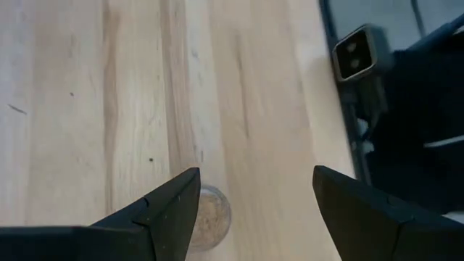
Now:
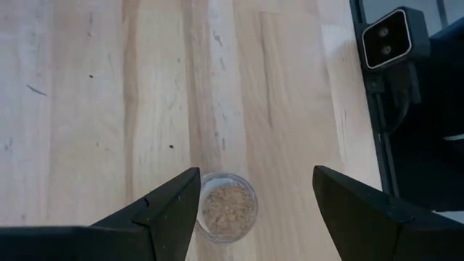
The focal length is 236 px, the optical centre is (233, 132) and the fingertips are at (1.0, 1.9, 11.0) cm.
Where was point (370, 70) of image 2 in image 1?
[343, 82]
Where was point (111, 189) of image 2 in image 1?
[90, 203]
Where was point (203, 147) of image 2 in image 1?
[182, 159]
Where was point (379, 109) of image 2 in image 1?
[353, 118]
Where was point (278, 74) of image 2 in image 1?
[254, 87]
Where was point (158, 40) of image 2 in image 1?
[138, 59]
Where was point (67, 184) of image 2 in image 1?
[45, 198]
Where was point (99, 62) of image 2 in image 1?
[80, 81]
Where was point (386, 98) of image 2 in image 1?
[358, 108]
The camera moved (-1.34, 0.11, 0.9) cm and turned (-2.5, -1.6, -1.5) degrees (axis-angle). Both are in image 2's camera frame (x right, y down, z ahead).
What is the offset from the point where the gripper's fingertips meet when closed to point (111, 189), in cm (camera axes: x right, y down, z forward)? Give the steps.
Match in image 1: (90, 203)
Lens distortion: small, but the shift is too small to rely on once the turn is undone
Estimated depth ≈ 16.3 cm
Right of the camera ≈ -8.6 cm
Down from the camera ≈ 4.0 cm
From the fingertips = (right, down, depth) - fingertips = (-8.6, 4.0, 16.3) - (1.0, 1.9, 11.0) = (-9.6, 2.1, 5.3) cm
Between the fingers? no
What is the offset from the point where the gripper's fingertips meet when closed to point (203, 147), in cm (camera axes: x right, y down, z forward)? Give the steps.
Match in image 1: (182, 159)
Lens distortion: small
With the camera's turn undone = (182, 159) rotated by (2.5, 1.6, 1.5) degrees = (188, 147)
Shift in x = 188 - 203 = -15 px
Pixels from centre = 188 - 233 = -45 px
Depth = (focal length × move right - pixels from centre × move ahead) / shift = (236 × (-1.34) - (-45) × 0.9) / (-15) = (-316.24 - (-40.5)) / (-15) = -275.74 / (-15) = 18.4 cm
Right of the camera = (x - centre x) × depth / focal length = (203 - 233) × 18.4 / 236 = -2.3 cm
Down from the camera = (y - centre y) × depth / focal length = (147 - 132) × 18.4 / 236 = 1.2 cm
From the fingertips = (right, down, depth) - fingertips = (-2.3, 1.2, 18.4) - (1.0, 1.9, 11.0) = (-3.3, -0.7, 7.4) cm
Between the fingers? no
